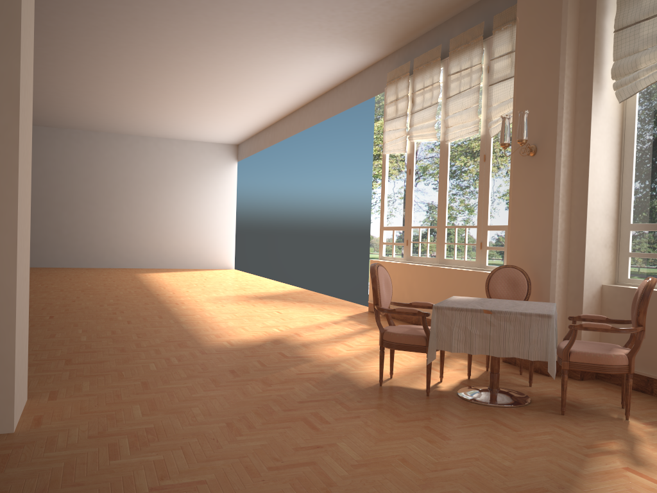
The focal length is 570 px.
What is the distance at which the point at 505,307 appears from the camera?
12.8 feet

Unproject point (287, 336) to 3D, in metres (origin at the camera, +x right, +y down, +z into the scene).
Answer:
(-0.46, 0.93, 6.35)

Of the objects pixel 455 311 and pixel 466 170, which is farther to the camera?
pixel 466 170

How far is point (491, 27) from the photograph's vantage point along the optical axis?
21.6 ft

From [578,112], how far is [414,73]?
348cm

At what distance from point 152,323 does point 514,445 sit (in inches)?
196

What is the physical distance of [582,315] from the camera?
4118 mm

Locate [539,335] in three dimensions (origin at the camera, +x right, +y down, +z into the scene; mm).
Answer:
(1352, 526, 3650)

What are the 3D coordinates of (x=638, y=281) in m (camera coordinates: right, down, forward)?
(2.52, 0.23, 4.62)

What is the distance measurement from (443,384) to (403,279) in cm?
342

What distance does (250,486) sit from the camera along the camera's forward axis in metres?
2.54

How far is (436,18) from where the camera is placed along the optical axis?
290 inches

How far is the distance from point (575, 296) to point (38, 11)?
747 cm

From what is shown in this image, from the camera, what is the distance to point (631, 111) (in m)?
4.71

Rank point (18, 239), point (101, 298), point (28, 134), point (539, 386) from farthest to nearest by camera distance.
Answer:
1. point (101, 298)
2. point (539, 386)
3. point (28, 134)
4. point (18, 239)

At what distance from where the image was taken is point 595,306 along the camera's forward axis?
4.75 m

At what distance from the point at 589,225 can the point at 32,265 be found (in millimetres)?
15616

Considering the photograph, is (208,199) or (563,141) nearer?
(563,141)

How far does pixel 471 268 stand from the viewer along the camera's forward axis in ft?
21.9

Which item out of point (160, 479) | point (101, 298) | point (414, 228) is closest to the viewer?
point (160, 479)

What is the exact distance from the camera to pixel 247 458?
2.85 m

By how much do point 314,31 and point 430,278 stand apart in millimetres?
3830
